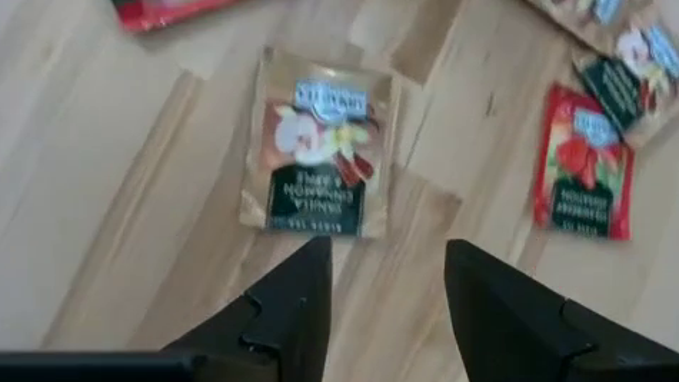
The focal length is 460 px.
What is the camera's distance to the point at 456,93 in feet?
0.755

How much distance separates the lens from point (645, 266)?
0.881 feet

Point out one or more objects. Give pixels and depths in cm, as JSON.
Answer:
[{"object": "beige sachet", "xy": [320, 145], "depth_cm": 21.0}]

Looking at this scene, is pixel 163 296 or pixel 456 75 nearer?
pixel 163 296

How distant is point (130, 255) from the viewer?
189 millimetres

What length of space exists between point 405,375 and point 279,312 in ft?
0.581

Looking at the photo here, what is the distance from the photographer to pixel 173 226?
7.62 inches

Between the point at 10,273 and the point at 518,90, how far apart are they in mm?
242

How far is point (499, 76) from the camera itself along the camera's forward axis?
0.237 meters

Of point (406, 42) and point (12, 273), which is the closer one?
point (12, 273)

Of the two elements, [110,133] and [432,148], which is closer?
[110,133]

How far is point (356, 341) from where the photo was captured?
21.8 centimetres

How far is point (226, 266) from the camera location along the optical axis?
200 mm

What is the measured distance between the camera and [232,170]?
0.656 ft

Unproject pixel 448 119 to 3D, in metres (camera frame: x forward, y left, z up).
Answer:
(0.229, -0.054, 0.036)

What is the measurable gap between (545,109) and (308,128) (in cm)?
13.2

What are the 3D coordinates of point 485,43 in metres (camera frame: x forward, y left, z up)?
(0.234, -0.075, 0.076)

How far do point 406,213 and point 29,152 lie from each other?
0.159 metres
